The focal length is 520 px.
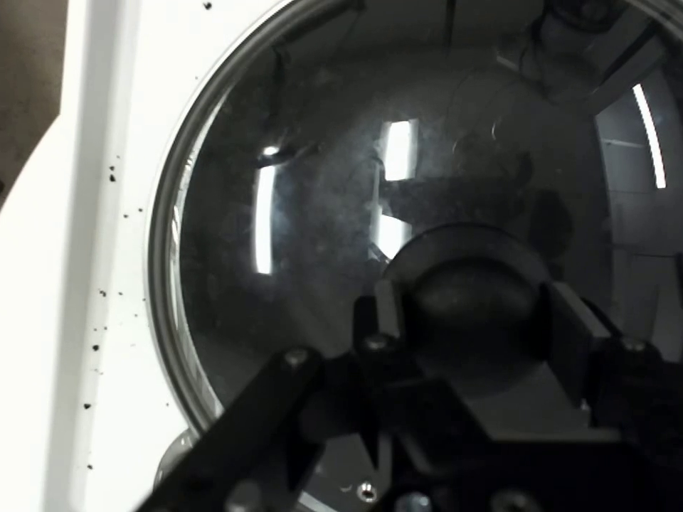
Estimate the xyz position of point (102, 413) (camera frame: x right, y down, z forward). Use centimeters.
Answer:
(-17.5, 11.6, 39.4)

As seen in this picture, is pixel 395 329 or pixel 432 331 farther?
pixel 432 331

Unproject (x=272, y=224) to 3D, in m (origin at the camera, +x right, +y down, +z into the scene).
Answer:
(-0.029, -0.013, 0.222)

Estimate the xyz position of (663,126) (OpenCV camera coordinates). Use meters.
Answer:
(0.128, -0.052, 0.200)

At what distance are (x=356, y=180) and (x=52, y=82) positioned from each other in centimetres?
124.0

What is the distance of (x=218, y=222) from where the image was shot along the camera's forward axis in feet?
0.737

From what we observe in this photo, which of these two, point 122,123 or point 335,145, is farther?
point 122,123

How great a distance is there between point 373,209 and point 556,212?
75mm

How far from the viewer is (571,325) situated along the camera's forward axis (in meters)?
0.142

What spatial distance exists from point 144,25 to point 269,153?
18.7 centimetres

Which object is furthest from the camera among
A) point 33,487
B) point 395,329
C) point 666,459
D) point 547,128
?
point 33,487

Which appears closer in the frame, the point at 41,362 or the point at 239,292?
the point at 239,292

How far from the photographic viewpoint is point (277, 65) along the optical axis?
0.704ft

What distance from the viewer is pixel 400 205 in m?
0.212

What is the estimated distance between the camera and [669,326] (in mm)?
201

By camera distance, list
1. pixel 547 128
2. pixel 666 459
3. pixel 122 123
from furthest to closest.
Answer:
1. pixel 122 123
2. pixel 547 128
3. pixel 666 459

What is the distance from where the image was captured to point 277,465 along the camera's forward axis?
0.316 ft

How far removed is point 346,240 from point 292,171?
0.120 feet

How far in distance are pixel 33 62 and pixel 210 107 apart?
1236 millimetres

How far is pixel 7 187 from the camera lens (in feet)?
4.218

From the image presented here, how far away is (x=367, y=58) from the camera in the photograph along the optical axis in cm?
21.2

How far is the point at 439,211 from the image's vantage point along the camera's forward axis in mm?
210

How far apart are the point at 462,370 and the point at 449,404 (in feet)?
0.207
